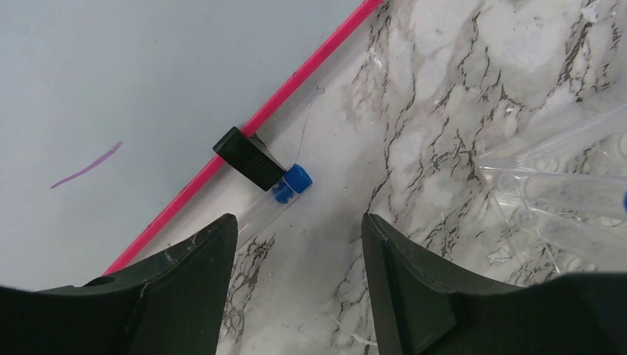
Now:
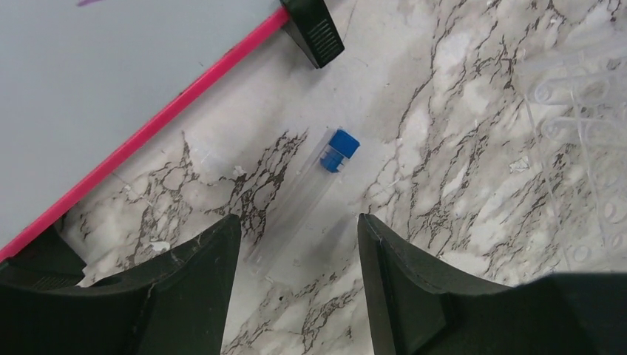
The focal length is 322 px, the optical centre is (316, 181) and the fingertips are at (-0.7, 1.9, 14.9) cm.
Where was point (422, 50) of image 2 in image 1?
[375, 153]
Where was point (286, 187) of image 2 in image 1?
[260, 288]
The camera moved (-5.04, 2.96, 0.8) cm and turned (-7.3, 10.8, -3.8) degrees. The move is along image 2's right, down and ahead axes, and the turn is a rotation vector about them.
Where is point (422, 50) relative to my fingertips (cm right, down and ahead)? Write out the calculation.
Match in image 1: (375, 153)
Lens distortion: small
Without the rotation = (375, 153) rotated by (7.3, -10.8, 3.8) degrees = (317, 114)
Disparity in x = 317 - 422 = -105 px
Pixels from centre = 317 - 316 = 1 px
Depth = (focal length * move right - pixels from centre * move ahead) / disparity = (322 * (-5.04) - 1 * 0.8) / (-105) = (-1622.88 - 0.8) / (-105) = -1623.68 / (-105) = 15.5 cm
Right of the camera = (x - centre x) * depth / focal length = (422 - 316) * 15.5 / 322 = 5.1 cm
Down from the camera = (y - centre y) * depth / focal length = (50 - 181) * 15.5 / 322 = -6.3 cm
From the fingertips = (right, down, depth) - fingertips = (5.1, -6.3, 15.5) - (-0.7, 1.9, 14.9) = (5.8, -8.2, 0.6) cm
Between the fingers? no
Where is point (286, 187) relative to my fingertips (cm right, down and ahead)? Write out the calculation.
Match in image 1: (260, 288)
Lens distortion: small
Without the rotation = (260, 288) rotated by (7.3, -10.8, 3.8) degrees = (192, 242)
Disparity in x = 192 - 286 = -94 px
Pixels from centre = 192 - 316 = -124 px
Depth = (focal length * move right - pixels from centre * move ahead) / disparity = (322 * (-5.04) - (-124) * 0.8) / (-94) = (-1622.88 - (-99.2)) / (-94) = -1523.68 / (-94) = 16.2 cm
Right of the camera = (x - centre x) * depth / focal length = (286 - 316) * 16.2 / 322 = -1.5 cm
Down from the camera = (y - centre y) * depth / focal length = (187 - 181) * 16.2 / 322 = 0.3 cm
From the fingertips = (right, down, depth) - fingertips = (-1.5, 0.3, 16.2) - (-0.7, 1.9, 14.9) = (-0.8, -1.6, 1.3) cm
Between the fingers? no
